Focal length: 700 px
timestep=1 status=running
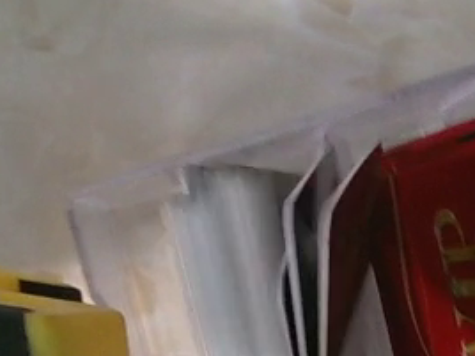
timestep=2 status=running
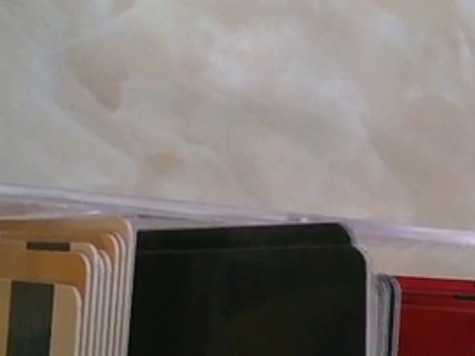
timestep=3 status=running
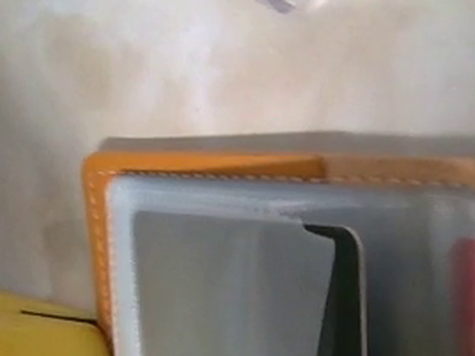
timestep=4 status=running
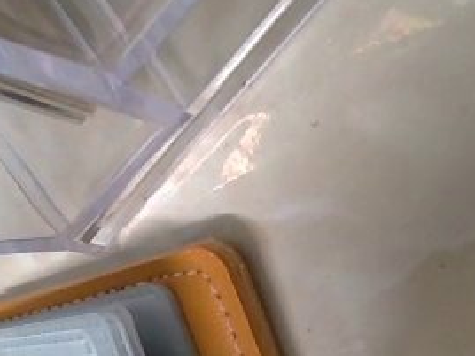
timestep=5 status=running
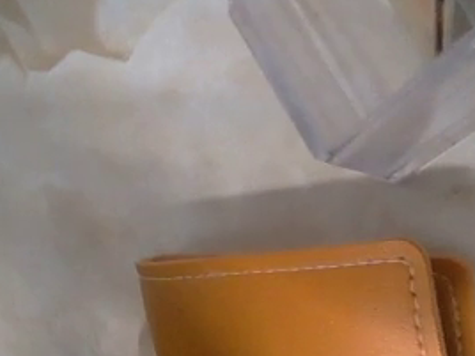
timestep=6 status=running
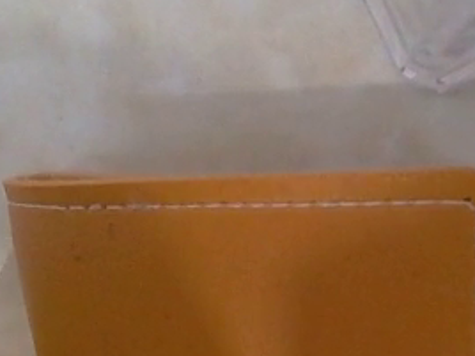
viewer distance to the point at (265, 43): 9.7 centimeters
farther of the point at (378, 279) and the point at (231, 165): the point at (231, 165)
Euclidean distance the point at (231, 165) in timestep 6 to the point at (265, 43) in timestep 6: 1.8 centimeters
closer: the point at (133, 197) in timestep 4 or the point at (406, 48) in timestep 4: the point at (406, 48) in timestep 4
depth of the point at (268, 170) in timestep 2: 16.7 centimeters
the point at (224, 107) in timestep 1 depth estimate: 19.7 centimeters
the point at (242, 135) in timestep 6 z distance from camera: 10.1 centimeters
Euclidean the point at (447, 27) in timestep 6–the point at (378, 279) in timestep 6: 3.2 centimeters
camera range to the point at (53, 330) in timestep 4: 10.0 centimeters
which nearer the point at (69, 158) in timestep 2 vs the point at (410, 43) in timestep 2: the point at (69, 158) in timestep 2
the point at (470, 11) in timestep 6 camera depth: 8.5 centimeters
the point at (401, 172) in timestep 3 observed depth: 8.9 centimeters
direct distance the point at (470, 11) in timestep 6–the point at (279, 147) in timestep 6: 3.1 centimeters
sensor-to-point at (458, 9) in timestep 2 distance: 19.2 centimeters
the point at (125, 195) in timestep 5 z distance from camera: 17.5 centimeters
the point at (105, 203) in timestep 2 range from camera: 15.3 centimeters
